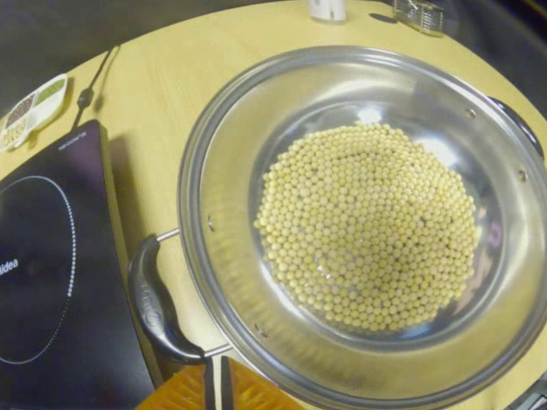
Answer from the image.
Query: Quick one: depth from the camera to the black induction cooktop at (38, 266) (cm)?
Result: around 15.9 cm
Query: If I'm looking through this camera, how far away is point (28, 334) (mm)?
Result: around 132 mm
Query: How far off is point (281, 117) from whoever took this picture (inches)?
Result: around 9.1 in
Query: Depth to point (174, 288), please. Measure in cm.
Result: around 20.5 cm
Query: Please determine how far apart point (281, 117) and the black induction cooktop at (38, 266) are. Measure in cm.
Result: around 24.9 cm
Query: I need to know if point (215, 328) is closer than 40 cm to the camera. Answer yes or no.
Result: yes
